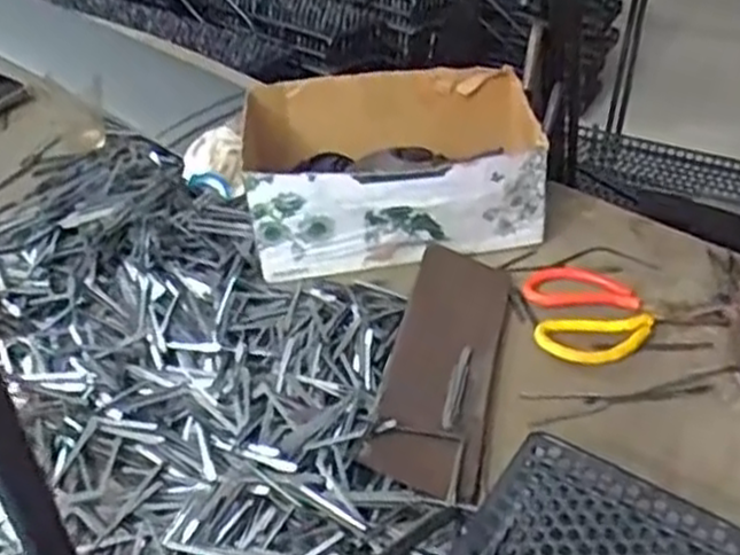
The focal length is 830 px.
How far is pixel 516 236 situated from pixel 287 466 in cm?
34.3

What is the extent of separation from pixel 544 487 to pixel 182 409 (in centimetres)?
29.3

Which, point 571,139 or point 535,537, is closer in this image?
point 535,537

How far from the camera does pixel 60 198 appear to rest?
2.889 feet

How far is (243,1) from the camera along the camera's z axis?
56.11 inches

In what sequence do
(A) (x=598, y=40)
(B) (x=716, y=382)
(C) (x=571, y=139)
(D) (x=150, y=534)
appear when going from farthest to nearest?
(A) (x=598, y=40)
(C) (x=571, y=139)
(B) (x=716, y=382)
(D) (x=150, y=534)

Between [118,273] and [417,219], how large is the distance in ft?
0.952

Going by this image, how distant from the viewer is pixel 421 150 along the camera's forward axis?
915 millimetres

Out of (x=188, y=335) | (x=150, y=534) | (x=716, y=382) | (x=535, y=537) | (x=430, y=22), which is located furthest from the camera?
(x=430, y=22)

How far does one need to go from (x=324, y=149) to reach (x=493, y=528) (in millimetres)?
545

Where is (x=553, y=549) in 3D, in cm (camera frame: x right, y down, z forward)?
(10.6, 15.7, 47.3)

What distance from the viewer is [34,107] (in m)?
1.030

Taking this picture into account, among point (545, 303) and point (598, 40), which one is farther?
point (598, 40)

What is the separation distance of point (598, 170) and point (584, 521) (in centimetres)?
76.2

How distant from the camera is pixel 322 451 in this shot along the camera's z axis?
587 millimetres

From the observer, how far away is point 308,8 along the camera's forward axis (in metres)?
1.411

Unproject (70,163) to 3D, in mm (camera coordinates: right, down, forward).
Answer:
(-338, -129, 943)

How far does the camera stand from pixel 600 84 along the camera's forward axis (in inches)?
91.24

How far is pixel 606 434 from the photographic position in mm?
626

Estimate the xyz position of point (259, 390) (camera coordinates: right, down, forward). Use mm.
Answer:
(-85, 88, 643)

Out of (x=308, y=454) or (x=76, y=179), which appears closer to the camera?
(x=308, y=454)

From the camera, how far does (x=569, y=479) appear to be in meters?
0.506

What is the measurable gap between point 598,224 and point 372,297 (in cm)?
24.9
